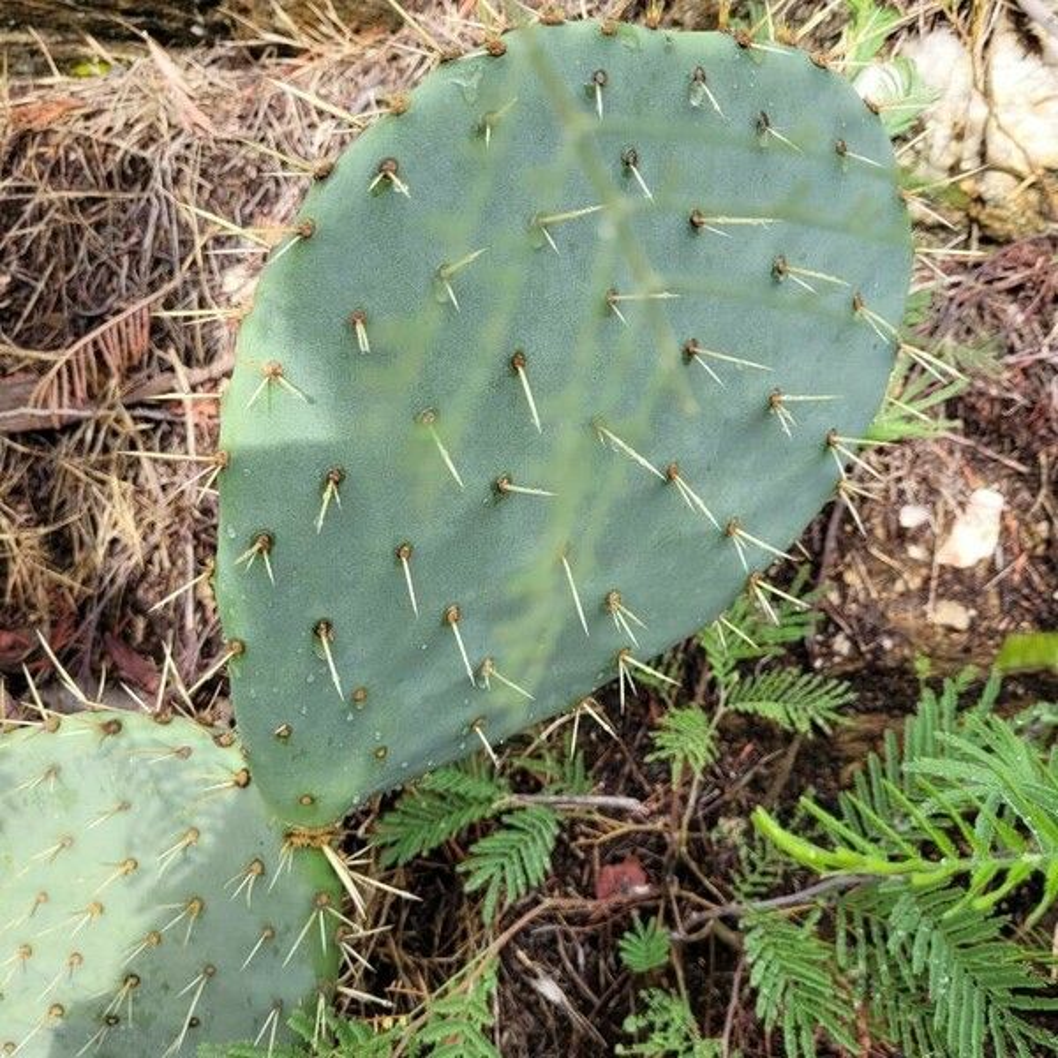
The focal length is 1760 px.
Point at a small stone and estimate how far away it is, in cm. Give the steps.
Location: (974, 531)
Edges: (953, 565), (997, 492)
Size in the image = √((997 - 953)² + (565 - 492)²) = 85 px
True size ≈ 2.9 cm
Distance from the camera = focal length × true size / size in the image = 1760 × 2.9 / 85 = 60.0 cm
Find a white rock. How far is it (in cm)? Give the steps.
Location: (991, 119)
Edges: (947, 29), (1028, 228)
Size in the image = √((1028 - 947)² + (228 - 29)²) = 215 px
True size ≈ 7.5 cm
Distance from the camera = focal length × true size / size in the image = 1760 × 7.5 / 215 = 61.4 cm
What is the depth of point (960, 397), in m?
0.615
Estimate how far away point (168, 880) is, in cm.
53.0
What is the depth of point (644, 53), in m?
0.463
